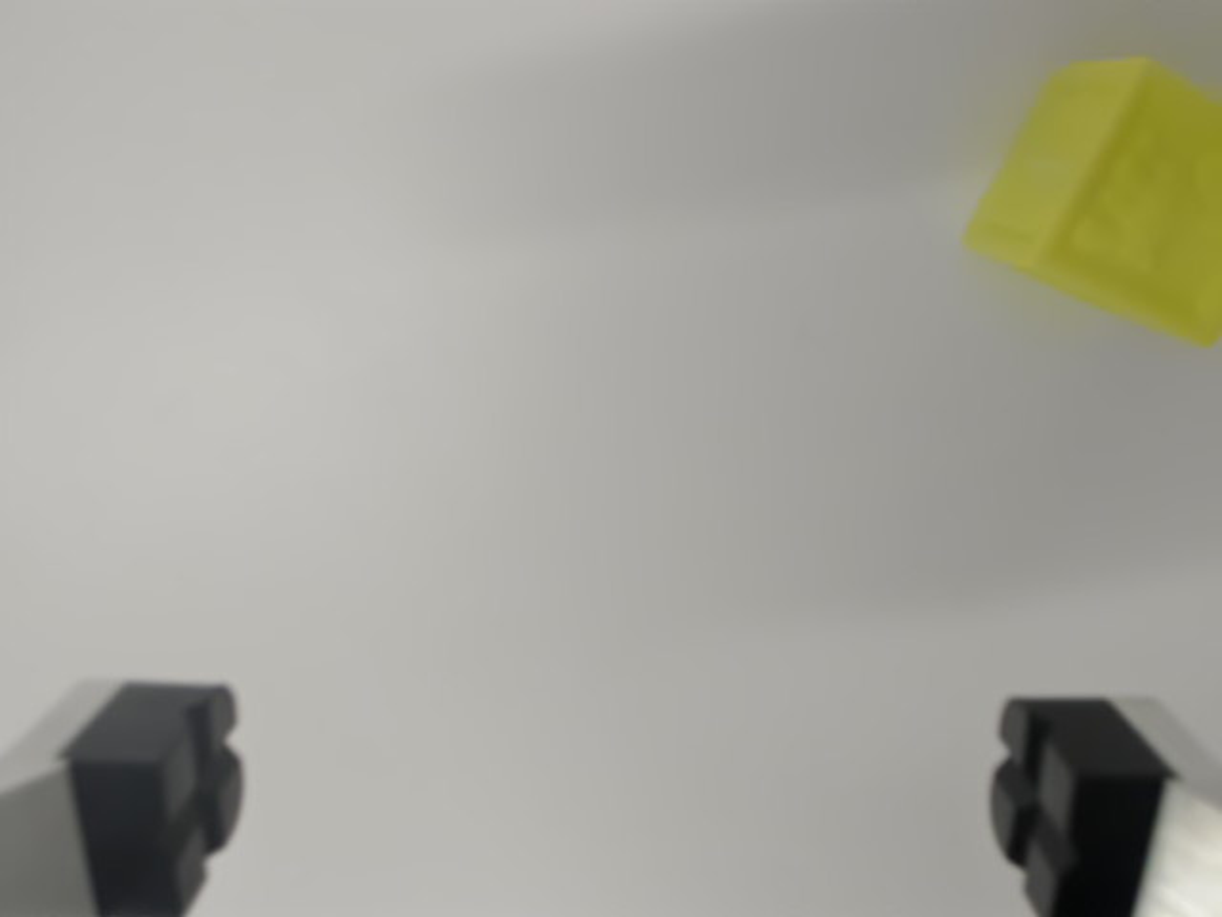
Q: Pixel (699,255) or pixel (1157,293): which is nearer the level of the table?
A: pixel (699,255)
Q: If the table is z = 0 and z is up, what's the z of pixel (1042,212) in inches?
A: 2.0 inches
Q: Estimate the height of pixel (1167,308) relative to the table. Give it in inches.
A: 2.0 inches
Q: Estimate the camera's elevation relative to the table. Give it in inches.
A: 11.7 inches
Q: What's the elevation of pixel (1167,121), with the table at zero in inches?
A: 2.0 inches
